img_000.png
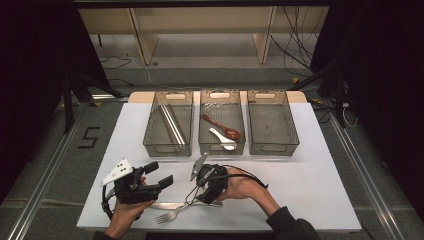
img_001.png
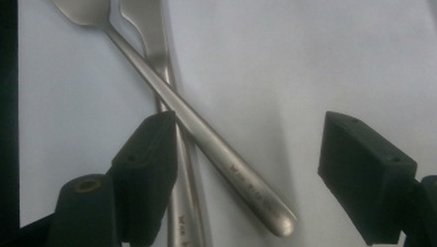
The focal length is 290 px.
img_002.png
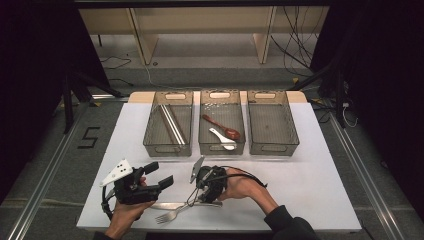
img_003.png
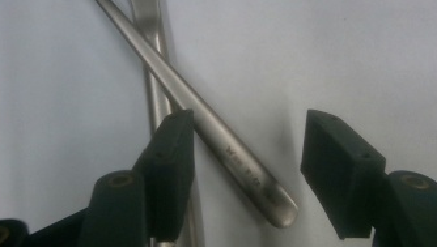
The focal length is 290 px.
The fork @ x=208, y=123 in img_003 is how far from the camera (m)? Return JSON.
{"value_m": 0.114}
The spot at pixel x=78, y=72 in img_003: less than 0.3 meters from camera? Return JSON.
{"value": true}
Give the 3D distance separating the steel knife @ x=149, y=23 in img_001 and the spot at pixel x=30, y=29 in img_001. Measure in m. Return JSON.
{"value_m": 0.060}
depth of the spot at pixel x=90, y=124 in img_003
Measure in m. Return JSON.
{"value_m": 0.120}
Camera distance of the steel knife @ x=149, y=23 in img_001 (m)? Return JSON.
{"value_m": 0.141}
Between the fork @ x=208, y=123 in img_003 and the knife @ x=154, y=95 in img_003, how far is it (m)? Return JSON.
{"value_m": 0.026}
